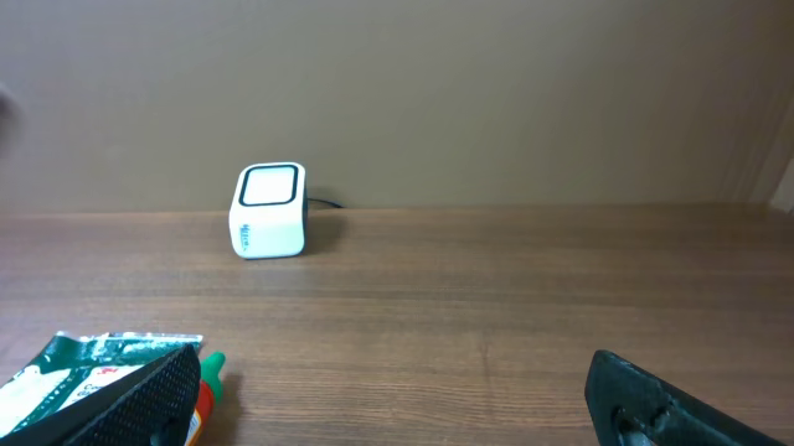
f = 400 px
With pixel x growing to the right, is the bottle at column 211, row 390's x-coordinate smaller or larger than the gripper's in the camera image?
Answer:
smaller
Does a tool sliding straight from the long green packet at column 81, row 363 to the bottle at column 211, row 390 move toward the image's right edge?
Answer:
yes
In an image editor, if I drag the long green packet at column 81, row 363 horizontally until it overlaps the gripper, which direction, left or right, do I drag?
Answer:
right
